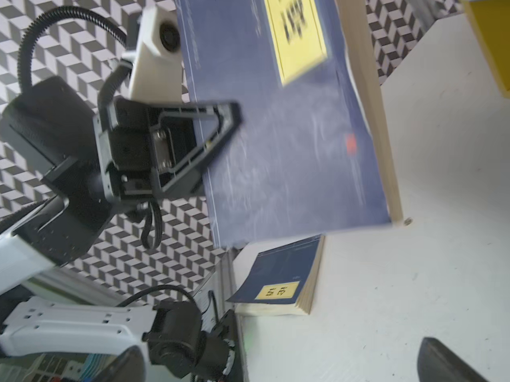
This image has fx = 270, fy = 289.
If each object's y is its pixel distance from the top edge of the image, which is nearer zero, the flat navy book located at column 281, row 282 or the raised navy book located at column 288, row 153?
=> the raised navy book
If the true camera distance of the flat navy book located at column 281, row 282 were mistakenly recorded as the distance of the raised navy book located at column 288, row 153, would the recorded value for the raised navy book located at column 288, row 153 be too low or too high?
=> too high
